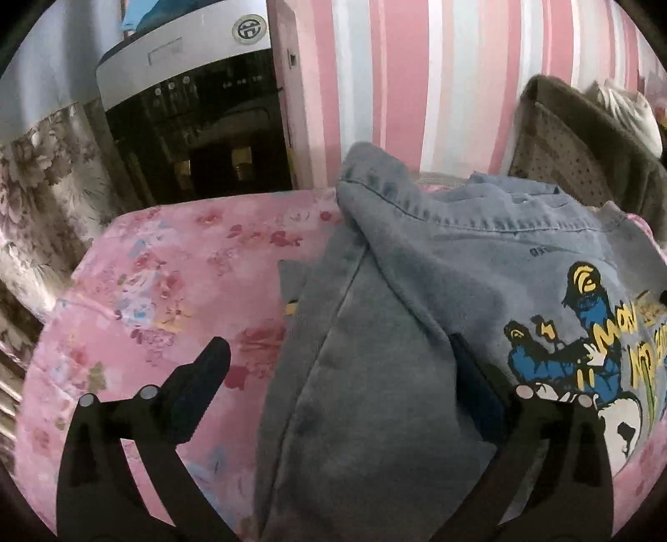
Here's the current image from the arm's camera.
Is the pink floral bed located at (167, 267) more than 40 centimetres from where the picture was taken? no
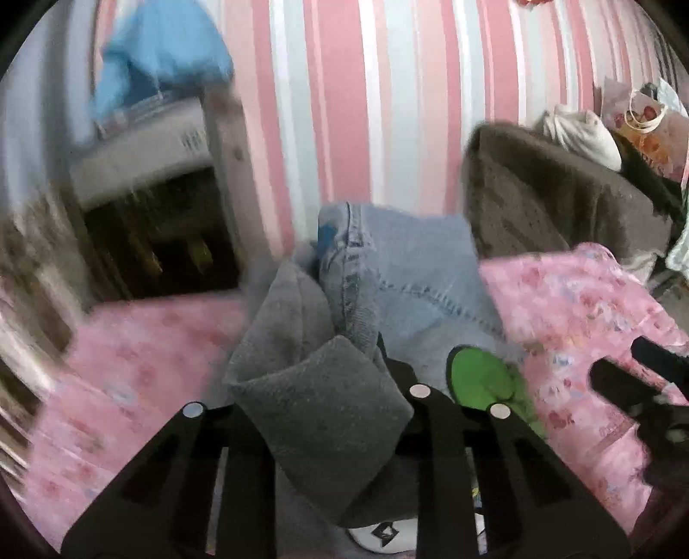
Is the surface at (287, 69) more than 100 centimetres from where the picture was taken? no
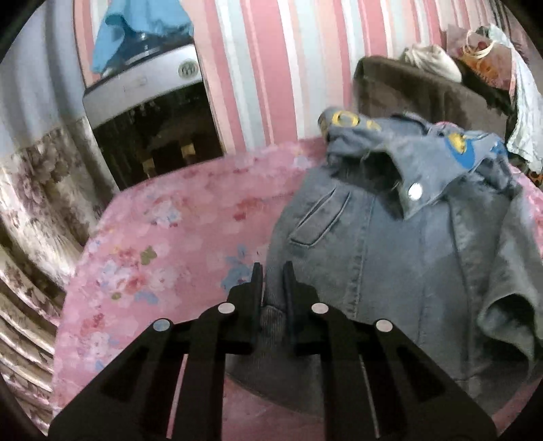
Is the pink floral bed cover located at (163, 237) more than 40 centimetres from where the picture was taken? no
